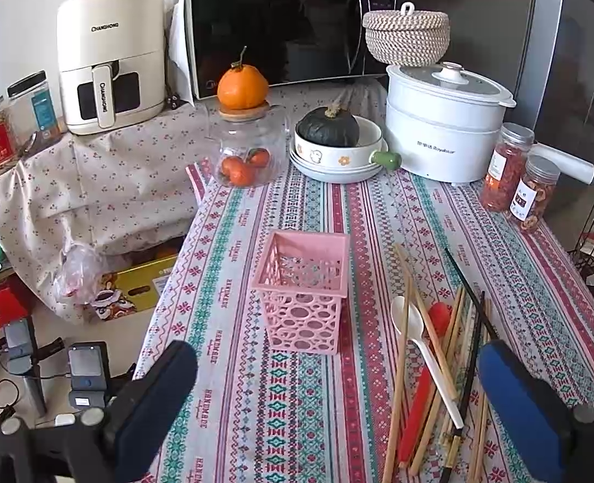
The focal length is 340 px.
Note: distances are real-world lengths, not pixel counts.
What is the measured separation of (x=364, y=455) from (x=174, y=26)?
0.736 meters

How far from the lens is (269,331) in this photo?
1.021ft

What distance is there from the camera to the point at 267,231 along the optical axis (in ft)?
1.536

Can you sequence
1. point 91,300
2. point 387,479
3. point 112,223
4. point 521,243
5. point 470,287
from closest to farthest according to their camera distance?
point 387,479
point 470,287
point 521,243
point 91,300
point 112,223

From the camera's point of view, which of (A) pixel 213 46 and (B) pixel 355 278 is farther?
(A) pixel 213 46

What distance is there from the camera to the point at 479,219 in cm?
48.3

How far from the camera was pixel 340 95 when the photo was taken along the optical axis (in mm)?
738

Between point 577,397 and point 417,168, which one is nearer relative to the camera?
point 577,397

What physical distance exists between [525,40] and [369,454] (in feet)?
2.605

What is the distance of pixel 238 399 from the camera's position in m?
0.288

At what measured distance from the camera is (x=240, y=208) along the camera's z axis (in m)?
0.510

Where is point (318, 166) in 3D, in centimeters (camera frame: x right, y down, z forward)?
(3.3, -12.0, 52.8)

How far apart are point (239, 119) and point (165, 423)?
0.482m

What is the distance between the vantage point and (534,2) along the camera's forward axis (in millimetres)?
433

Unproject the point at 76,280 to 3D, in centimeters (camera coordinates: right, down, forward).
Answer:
(-43.8, 7.2, 55.5)

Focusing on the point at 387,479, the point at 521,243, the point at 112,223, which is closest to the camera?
the point at 387,479

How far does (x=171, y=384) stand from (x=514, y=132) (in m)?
0.530

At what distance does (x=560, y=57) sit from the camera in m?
0.470

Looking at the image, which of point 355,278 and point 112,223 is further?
point 112,223

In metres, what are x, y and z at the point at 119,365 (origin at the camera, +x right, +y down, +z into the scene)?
(-0.397, 0.266, 0.629)

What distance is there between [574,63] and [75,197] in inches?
44.77

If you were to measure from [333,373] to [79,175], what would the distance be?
1.948ft

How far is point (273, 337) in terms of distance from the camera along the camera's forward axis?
1.036 ft
